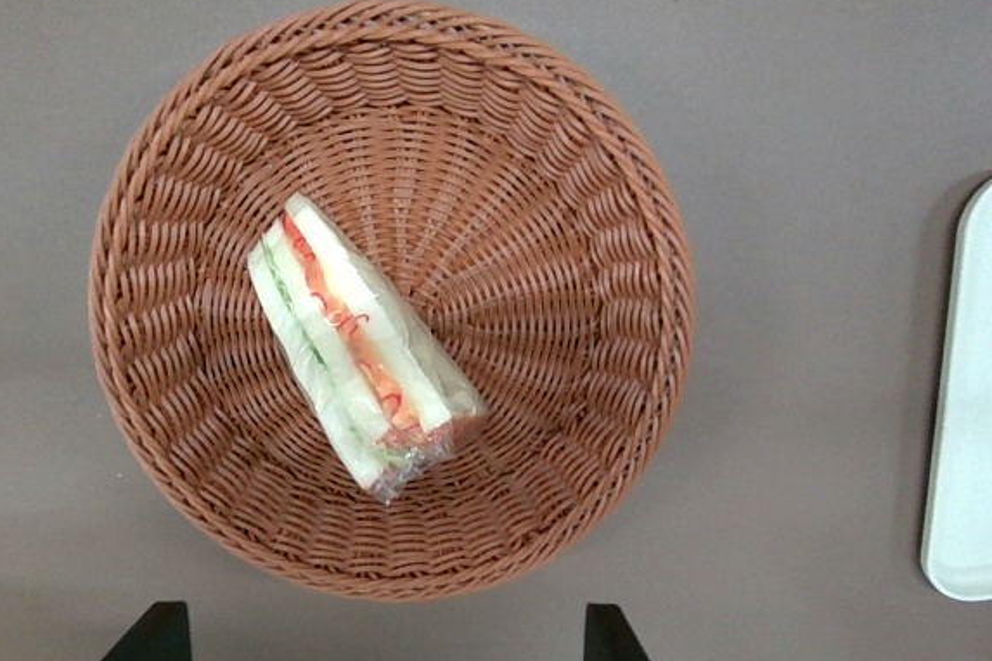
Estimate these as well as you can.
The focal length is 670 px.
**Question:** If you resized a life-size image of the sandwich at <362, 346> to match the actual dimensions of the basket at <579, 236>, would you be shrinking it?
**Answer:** No

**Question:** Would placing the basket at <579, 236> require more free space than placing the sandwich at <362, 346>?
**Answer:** Yes

